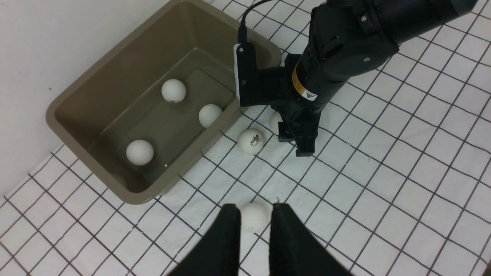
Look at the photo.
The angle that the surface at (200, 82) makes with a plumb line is 89°.
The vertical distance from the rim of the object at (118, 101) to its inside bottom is 89 mm.
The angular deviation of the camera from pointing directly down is 27°.
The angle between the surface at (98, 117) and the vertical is 10°.
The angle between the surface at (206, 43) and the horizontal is 77°.
